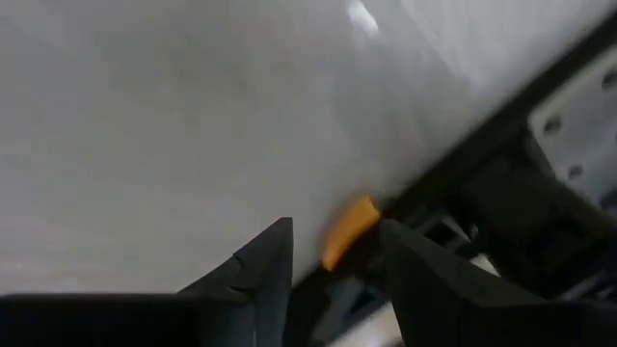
the orange pepper at x=350, y=229 grip opening ... 1.9 cm
